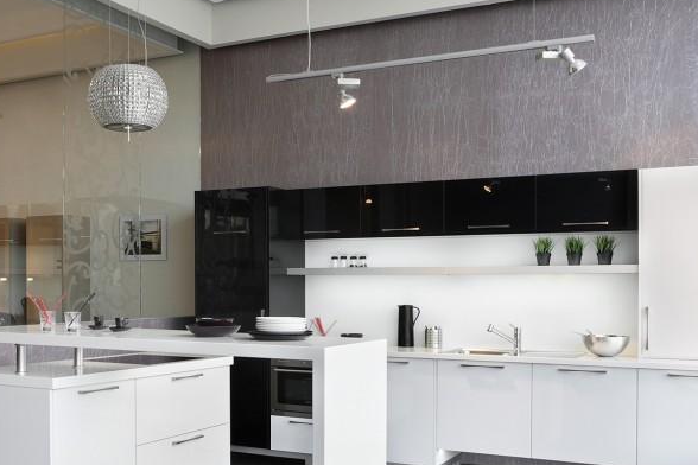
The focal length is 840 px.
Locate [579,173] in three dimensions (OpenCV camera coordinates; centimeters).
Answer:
(149, -38, 564)

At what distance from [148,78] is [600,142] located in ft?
10.5

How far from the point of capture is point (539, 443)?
548 centimetres

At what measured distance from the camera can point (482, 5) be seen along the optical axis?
6.20 meters

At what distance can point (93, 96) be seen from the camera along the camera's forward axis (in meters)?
3.99

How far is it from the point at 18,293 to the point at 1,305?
17 cm

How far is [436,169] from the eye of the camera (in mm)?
6328

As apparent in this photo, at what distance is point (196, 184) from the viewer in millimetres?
7214

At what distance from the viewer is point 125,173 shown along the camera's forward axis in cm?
640

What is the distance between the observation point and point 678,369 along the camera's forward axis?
16.9 feet

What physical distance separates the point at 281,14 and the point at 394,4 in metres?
0.97

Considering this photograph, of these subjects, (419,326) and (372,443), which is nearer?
(372,443)

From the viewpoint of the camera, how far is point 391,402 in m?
5.78

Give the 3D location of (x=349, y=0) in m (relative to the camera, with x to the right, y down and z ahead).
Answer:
(0.00, -1.78, 6.52)

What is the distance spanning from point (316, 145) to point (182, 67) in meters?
1.46

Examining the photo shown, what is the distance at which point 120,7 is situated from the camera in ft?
20.1

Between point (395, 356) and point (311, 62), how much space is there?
8.43ft

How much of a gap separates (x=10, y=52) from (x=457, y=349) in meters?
3.71

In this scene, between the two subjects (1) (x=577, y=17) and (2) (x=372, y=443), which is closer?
(2) (x=372, y=443)

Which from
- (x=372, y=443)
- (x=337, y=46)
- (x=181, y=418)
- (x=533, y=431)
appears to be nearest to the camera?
(x=372, y=443)

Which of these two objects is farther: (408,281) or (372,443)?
(408,281)

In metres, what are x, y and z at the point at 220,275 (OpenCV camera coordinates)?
(-1.01, 0.34, 6.49)

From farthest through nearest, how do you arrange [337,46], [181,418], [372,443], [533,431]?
[337,46] > [533,431] > [181,418] > [372,443]
